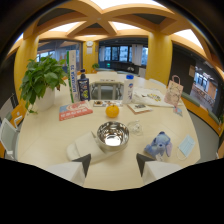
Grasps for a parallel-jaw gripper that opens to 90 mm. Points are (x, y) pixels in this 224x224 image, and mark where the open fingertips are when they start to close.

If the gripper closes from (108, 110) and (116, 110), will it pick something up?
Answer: No

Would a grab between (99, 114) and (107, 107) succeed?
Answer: No

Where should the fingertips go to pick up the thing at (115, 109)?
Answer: [[104, 112], [120, 110]]

